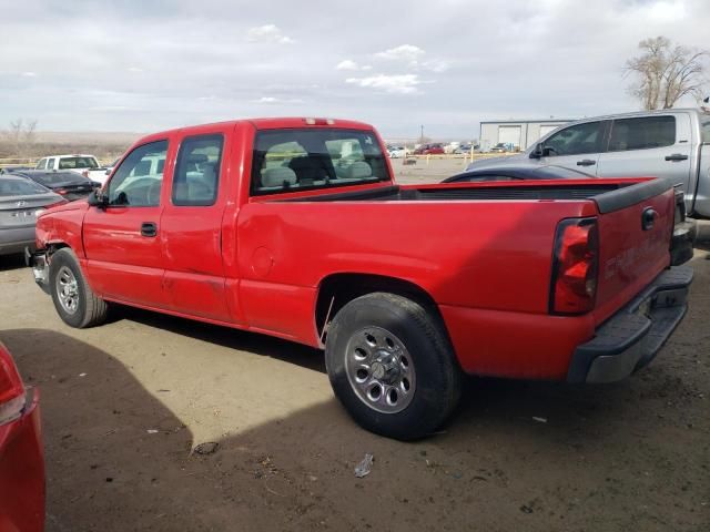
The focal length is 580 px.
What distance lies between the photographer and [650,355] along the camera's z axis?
301 cm

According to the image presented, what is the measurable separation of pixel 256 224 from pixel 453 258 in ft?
4.62

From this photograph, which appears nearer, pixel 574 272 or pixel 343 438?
pixel 574 272

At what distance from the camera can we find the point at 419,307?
3.14m

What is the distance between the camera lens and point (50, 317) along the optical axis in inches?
245

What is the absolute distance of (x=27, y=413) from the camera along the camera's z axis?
6.53ft

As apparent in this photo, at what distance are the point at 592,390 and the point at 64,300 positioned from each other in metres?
4.90

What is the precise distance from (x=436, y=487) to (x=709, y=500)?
1249 mm

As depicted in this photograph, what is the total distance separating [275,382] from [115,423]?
1092mm

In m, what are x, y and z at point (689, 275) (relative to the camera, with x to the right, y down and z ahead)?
(2.18, 0.06, 3.79)

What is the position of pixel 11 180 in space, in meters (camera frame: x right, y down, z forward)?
(-5.67, -1.42, 9.60)

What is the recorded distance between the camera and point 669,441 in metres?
3.21

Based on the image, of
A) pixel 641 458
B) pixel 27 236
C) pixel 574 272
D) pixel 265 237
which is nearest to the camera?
pixel 574 272

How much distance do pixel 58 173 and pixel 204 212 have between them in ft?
41.1

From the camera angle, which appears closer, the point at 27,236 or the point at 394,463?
the point at 394,463

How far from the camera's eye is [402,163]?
45688 millimetres

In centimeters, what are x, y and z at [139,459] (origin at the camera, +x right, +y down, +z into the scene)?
(-121, 109, 327)

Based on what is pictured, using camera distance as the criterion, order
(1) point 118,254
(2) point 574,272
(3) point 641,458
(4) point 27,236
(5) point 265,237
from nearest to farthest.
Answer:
(2) point 574,272, (3) point 641,458, (5) point 265,237, (1) point 118,254, (4) point 27,236

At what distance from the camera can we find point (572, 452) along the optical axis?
3164 millimetres

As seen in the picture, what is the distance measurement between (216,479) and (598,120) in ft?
24.7

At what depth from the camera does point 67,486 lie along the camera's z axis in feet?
9.95

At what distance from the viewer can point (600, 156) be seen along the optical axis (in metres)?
8.24
